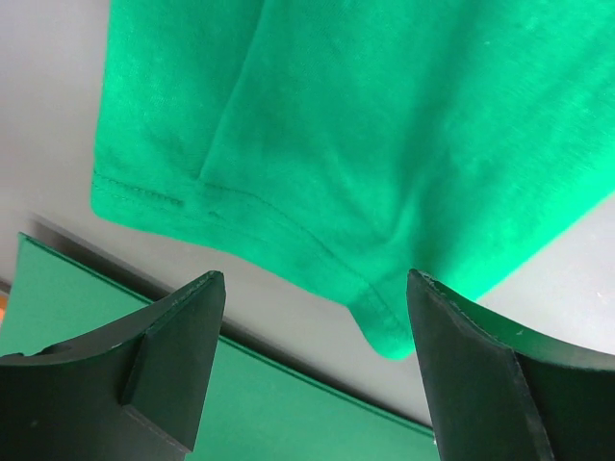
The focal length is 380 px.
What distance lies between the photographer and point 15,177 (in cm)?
19.7

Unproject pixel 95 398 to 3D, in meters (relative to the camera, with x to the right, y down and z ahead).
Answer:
(-0.037, 0.029, 0.065)

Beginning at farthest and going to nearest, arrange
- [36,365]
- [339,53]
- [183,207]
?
[183,207]
[339,53]
[36,365]

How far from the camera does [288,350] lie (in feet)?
0.80

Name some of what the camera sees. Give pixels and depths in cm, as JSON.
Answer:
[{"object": "darker green flat rectangular mat", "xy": [288, 423], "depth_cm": 26.1}]

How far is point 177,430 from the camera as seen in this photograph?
101 millimetres

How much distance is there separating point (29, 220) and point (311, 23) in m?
0.20

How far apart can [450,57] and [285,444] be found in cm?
26.9

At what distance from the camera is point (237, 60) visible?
13.1 centimetres

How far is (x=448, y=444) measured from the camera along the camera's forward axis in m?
0.10

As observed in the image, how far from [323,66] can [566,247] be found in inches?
4.64

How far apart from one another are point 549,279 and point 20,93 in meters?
0.24

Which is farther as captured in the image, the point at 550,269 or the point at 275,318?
the point at 275,318

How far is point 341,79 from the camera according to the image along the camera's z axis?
0.13 metres

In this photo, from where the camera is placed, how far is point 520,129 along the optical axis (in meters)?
0.12

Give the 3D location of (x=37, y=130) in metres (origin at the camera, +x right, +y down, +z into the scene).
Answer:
(-0.125, -0.046, 0.173)

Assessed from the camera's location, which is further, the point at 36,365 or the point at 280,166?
the point at 280,166

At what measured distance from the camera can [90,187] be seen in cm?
18.9
